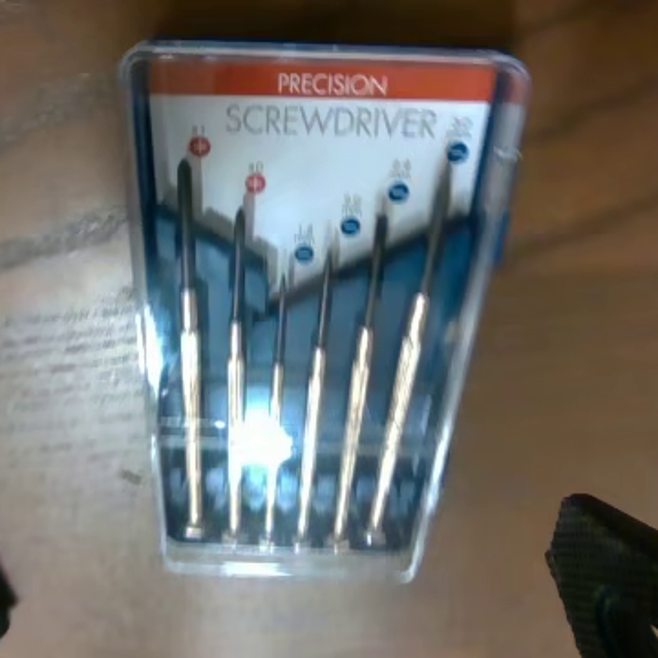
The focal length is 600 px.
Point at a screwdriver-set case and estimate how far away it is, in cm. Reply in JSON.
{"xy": [328, 154], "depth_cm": 11.7}
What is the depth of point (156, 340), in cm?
13.3
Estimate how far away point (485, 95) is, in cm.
10.7
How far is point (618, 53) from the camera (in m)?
0.11
